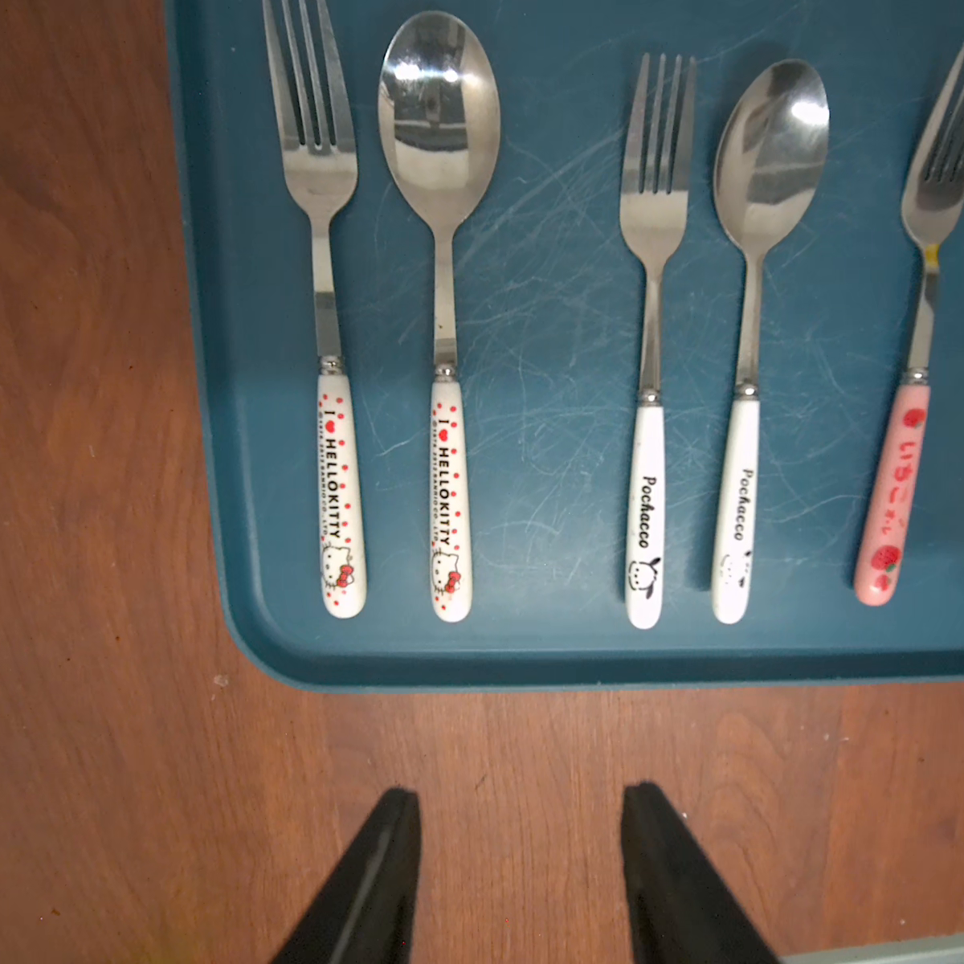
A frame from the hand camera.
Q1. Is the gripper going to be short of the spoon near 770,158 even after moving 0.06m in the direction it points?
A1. yes

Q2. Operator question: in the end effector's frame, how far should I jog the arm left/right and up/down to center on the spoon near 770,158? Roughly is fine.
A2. right by 8cm, up by 10cm

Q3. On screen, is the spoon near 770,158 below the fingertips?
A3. no

